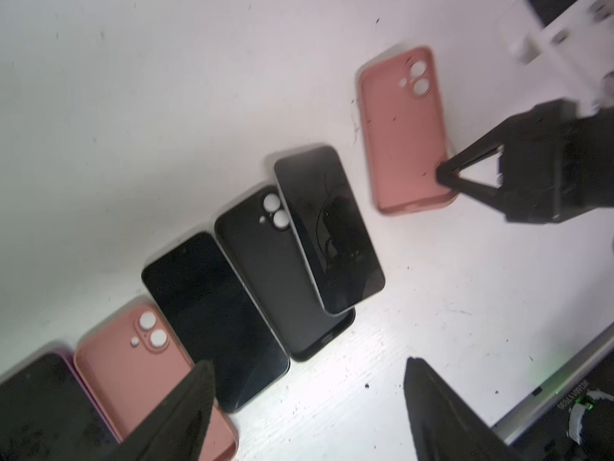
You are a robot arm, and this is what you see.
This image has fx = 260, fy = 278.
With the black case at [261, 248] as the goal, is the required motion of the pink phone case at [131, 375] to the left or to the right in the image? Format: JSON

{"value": "right"}

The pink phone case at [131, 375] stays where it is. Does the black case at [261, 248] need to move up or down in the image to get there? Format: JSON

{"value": "down"}

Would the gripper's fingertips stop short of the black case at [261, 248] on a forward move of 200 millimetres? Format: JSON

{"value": false}

